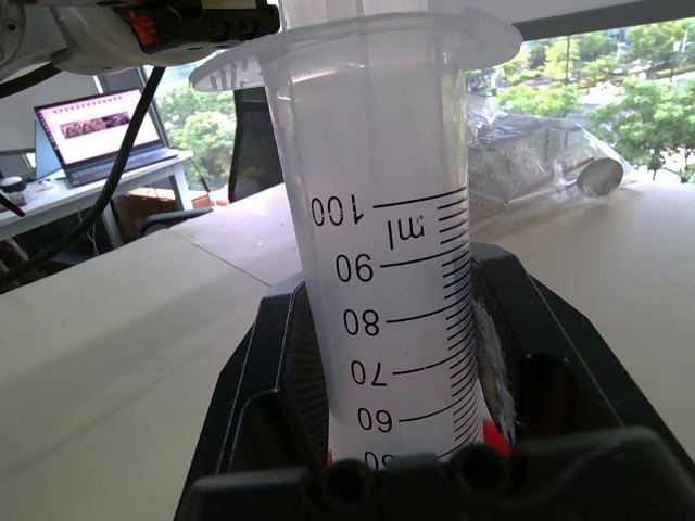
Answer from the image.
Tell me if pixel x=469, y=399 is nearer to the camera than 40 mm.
no
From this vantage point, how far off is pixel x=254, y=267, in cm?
47.6
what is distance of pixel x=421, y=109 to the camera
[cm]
7.1
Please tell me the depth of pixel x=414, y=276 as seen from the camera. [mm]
75
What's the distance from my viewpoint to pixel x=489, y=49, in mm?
79
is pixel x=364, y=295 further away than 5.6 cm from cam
yes
